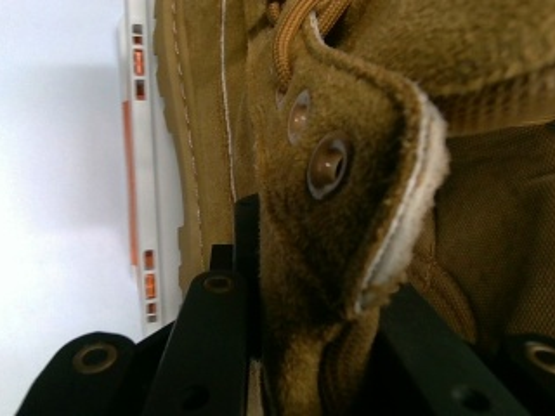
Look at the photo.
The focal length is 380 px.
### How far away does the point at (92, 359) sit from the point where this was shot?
about 0.059 m

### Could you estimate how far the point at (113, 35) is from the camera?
about 0.324 m

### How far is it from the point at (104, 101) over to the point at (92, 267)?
about 0.150 m

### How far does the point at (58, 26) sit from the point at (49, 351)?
about 0.282 m

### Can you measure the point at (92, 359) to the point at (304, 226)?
about 0.041 m

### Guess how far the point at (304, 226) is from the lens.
about 0.064 m

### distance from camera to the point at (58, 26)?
about 0.306 m

